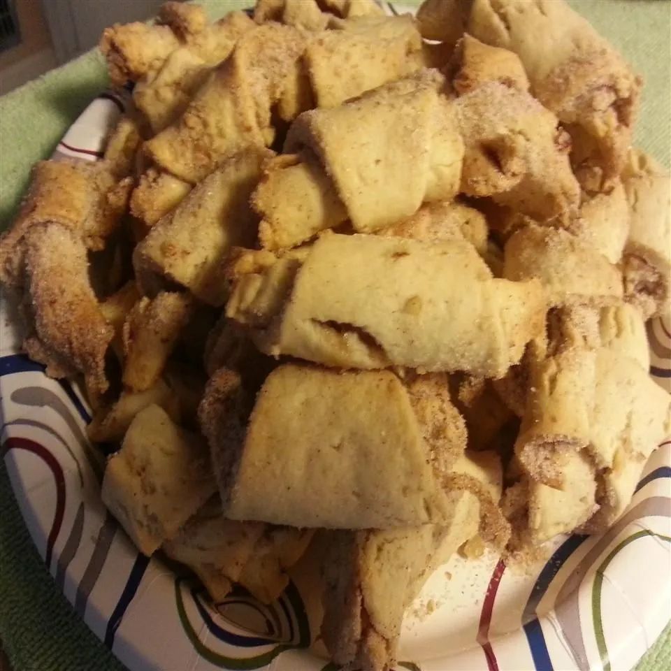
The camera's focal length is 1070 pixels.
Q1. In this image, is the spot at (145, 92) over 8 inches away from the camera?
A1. yes

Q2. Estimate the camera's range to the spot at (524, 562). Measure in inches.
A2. 9.9

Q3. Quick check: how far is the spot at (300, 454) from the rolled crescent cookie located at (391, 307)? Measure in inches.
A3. 1.4

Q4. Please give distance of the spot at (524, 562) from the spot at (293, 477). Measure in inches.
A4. 2.7

